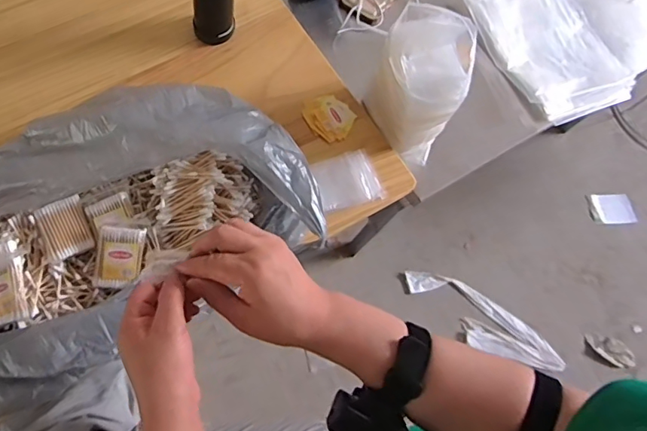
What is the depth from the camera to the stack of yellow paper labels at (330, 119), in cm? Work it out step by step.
Edges: (306, 103), (347, 135)
True span parallel to the image plane: about 8.0 cm
Span in the image = sqrt((347 - 306)^2 + (135 - 103)^2) = 52 px
Focal length: about 490 px
Distance from the camera = focal length * true span / span in the image = 490 * 8.0 / 52 = 75.4 cm
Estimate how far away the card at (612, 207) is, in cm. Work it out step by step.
Edges: (589, 210), (634, 210)
True span parallel to the image plane: about 11.5 cm
Span in the image = 634 - 589 = 45 px
Distance from the camera = focal length * true span / span in the image = 490 * 11.5 / 45 = 125.2 cm
